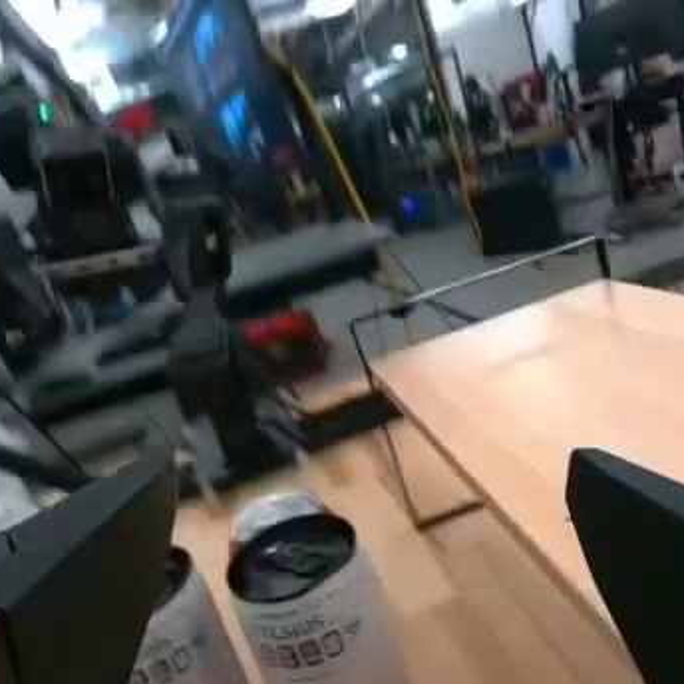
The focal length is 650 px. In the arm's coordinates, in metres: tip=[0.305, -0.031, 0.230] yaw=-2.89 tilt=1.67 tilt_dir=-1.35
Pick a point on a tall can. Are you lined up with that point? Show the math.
Tall can: at (293, 595)
Where the gripper would land, going straight down: below the picture
Offset right in the picture ≈ -0.047 m
Offset up in the picture ≈ 0.103 m
Picture right, in the arm's axes = (cos(yaw), sin(yaw)) = (cos(-2.89), sin(-2.89)) = (-0.969, -0.249)
Picture up, in the arm's axes = (-sin(yaw), cos(yaw)) = (0.249, -0.969)
Move = offset right × picture right + offset up × picture up = -0.047 × (-0.969, -0.249) + 0.103 × (0.249, -0.969) = (0.071, -0.088) m
Target = tip + move = (0.305, -0.031) + (0.071, -0.088) = (0.376, -0.119) m
Length of the move = √(0.071² + (-0.088)²) = 0.113 m
Lined up (within 0.02 m)? 0.113 ≥ 0.02, so no
